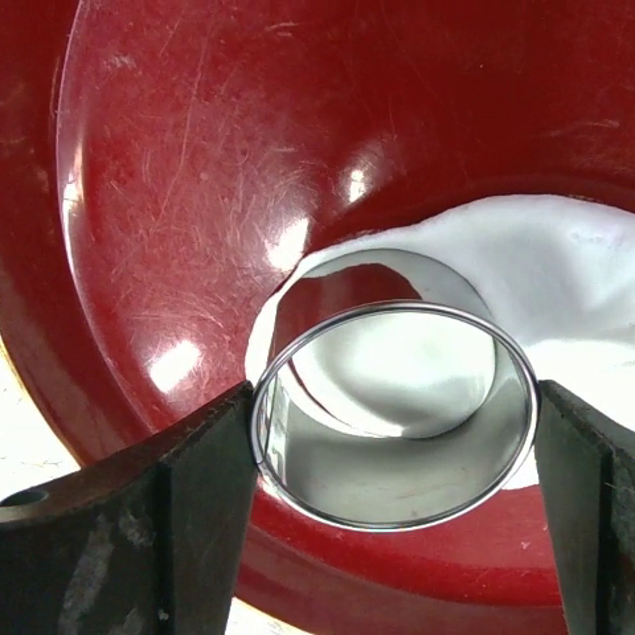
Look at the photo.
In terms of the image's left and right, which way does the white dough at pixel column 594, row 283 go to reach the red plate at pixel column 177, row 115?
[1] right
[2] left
2
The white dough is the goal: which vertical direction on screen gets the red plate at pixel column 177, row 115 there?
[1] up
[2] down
2
